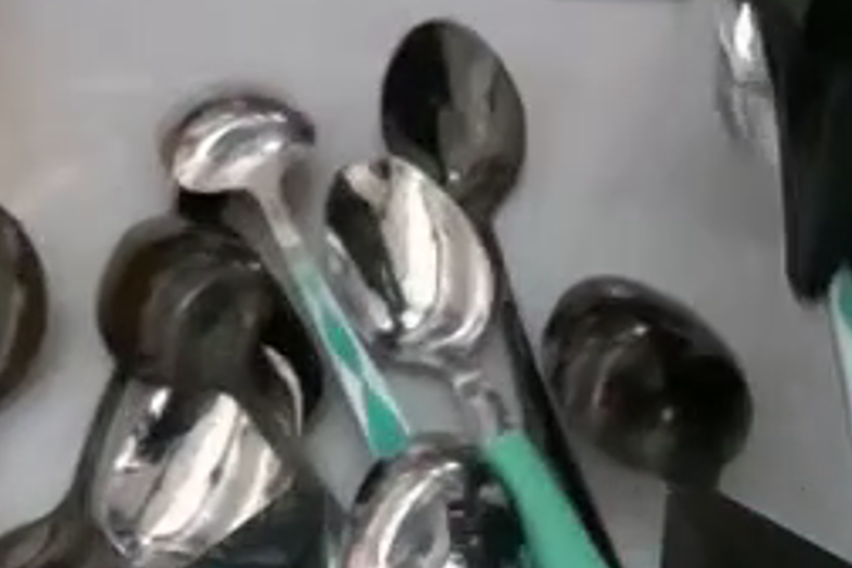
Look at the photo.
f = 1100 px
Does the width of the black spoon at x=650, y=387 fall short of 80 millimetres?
Yes.

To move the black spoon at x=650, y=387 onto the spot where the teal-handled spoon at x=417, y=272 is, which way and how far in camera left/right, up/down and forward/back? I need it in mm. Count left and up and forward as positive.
[52, 27, 18]

